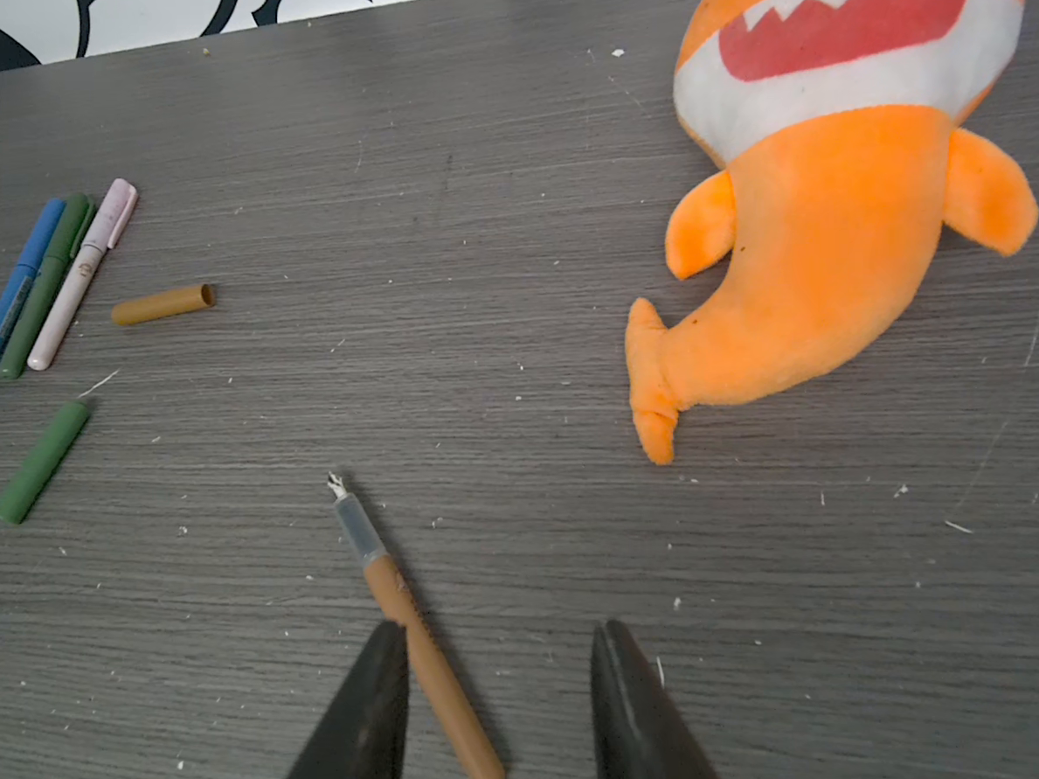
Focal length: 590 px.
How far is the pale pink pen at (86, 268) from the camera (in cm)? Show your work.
True span ≈ 13.5 cm
Edges: (35, 370), (129, 183)
Span in pixels = √((129 - 35)² + (370 - 183)²) = 209 px
Depth = focal length · true span / span in pixels = 590 · 13.5 / 209 = 38.1 cm
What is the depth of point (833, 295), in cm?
20.1
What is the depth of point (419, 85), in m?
0.415
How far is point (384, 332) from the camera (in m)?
0.298
